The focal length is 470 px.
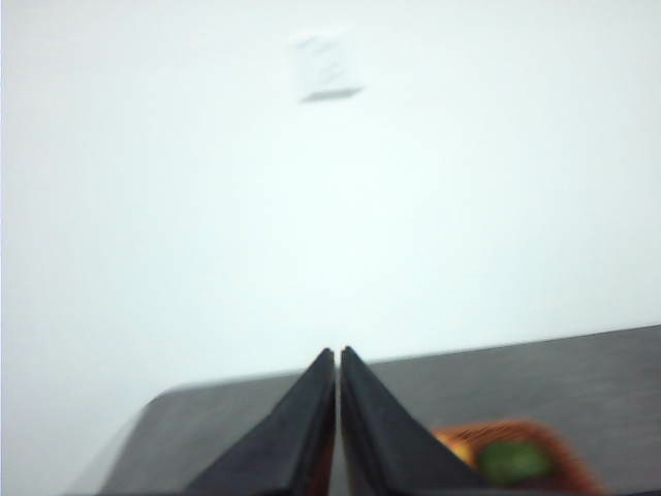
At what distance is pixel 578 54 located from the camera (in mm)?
763

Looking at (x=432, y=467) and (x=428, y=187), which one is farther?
(x=428, y=187)

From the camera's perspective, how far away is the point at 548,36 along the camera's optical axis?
0.75 meters

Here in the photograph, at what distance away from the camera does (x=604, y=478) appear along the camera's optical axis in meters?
0.52

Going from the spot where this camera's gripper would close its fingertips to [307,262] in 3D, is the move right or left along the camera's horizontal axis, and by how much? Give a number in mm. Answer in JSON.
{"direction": "left", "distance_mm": 52}

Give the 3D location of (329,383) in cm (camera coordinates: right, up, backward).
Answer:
(-0.2, -2.9, -10.2)

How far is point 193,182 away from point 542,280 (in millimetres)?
617

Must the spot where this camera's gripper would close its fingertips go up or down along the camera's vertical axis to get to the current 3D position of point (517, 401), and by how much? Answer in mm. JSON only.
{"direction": "down", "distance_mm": 191}

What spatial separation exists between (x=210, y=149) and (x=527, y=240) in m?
0.55

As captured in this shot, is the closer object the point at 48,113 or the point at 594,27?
the point at 48,113

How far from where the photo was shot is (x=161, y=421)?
72.0 centimetres

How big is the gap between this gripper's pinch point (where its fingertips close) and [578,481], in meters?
0.44

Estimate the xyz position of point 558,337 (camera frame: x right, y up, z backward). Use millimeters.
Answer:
(401, -162, -861)

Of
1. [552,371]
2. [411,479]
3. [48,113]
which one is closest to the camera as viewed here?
[411,479]

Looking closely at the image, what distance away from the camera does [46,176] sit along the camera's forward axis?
0.70m

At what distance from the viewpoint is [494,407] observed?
2.208 ft

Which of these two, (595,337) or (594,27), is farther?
(595,337)

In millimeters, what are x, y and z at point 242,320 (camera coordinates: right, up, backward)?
(-160, -120, -781)

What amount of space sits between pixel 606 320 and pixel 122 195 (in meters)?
0.86

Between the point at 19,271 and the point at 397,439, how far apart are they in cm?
81.4

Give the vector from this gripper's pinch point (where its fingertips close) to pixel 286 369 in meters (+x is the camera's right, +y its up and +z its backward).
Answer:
(-0.090, -0.179, -0.687)

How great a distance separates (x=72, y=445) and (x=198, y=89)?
0.62m

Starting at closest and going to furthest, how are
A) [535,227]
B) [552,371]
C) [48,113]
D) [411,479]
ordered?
[411,479]
[48,113]
[552,371]
[535,227]

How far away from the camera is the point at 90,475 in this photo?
2.653 feet

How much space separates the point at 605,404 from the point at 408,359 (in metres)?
0.30

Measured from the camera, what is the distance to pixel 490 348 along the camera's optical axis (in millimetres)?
839

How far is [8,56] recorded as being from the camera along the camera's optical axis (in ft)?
2.20
